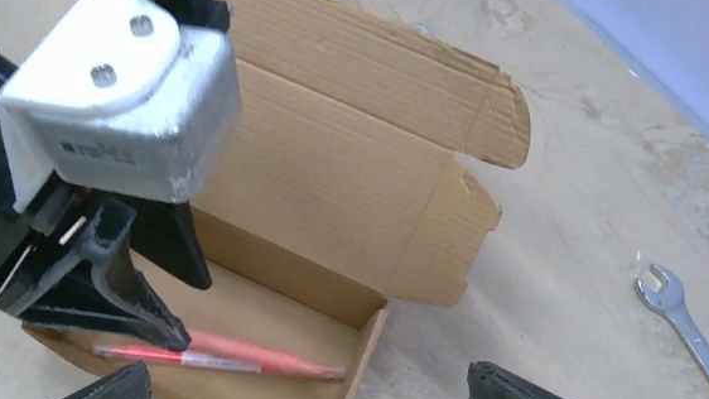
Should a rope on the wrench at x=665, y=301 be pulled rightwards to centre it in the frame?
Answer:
no
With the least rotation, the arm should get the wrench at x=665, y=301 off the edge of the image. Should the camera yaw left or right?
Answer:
left
